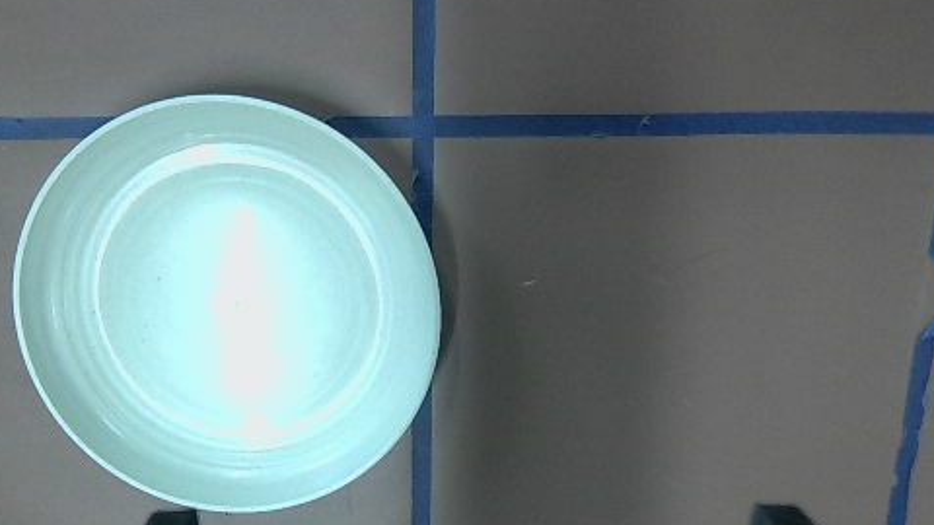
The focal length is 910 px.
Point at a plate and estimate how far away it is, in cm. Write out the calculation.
Location: (228, 284)
Opposite edges: (14, 303), (438, 303)
Size in the image = 438 - 14 = 424 px
Actual size ≈ 19.6 cm
Distance = focal length · actual size / size in the image = 910 · 19.6 / 424 = 42.1 cm
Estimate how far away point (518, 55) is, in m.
0.404
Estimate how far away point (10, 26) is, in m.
0.410
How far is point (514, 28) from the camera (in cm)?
40.1
